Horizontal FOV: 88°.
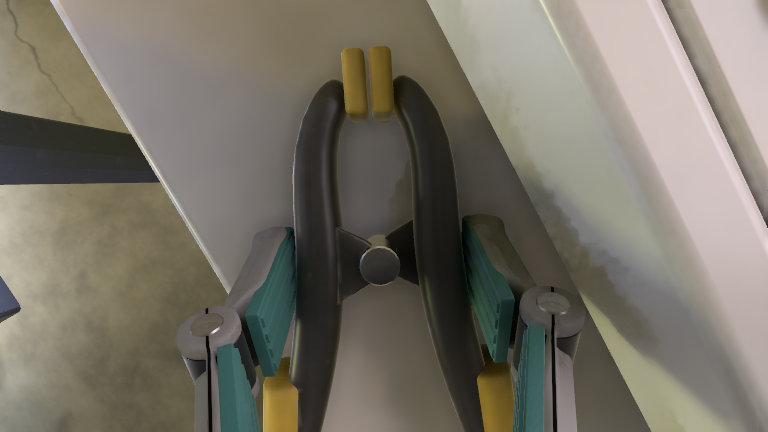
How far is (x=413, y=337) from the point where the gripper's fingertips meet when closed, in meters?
0.056

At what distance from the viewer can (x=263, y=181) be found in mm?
169

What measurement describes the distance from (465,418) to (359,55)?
123mm

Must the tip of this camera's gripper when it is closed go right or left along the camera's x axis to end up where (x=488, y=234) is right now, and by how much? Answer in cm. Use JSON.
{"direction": "right", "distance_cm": 3.4}

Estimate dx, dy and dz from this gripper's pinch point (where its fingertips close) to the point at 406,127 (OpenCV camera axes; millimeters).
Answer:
(8, -46, -7)

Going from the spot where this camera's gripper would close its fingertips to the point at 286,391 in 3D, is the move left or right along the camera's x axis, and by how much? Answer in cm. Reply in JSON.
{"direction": "left", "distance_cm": 3.1}

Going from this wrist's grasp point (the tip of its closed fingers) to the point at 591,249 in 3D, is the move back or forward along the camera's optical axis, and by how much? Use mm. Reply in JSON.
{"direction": "back", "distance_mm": 32}

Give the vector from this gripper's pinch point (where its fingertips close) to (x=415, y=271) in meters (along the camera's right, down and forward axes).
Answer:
(0.013, 0.002, 0.009)

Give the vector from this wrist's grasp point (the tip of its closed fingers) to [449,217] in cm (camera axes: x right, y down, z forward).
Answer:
(2.2, -1.7, -0.8)

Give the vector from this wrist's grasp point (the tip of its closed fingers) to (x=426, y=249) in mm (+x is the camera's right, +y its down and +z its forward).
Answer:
(15, -7, -6)

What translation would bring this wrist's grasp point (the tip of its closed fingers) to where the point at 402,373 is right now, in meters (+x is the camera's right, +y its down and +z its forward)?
(0.009, 0.052, 0.042)

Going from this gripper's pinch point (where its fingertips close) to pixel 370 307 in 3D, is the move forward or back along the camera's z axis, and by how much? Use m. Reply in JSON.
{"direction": "forward", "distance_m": 0.039}

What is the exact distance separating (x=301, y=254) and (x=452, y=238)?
4.9 cm

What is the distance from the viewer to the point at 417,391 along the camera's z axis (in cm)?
17.8

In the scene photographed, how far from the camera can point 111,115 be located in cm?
127.1

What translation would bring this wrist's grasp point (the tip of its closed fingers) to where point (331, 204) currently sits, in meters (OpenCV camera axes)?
(-0.016, -0.021, -0.007)

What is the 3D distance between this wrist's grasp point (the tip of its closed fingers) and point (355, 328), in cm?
5.2

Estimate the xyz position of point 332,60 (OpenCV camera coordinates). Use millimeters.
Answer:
(-21, -64, 165)

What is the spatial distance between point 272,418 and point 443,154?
0.337ft

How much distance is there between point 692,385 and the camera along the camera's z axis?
0.089 metres
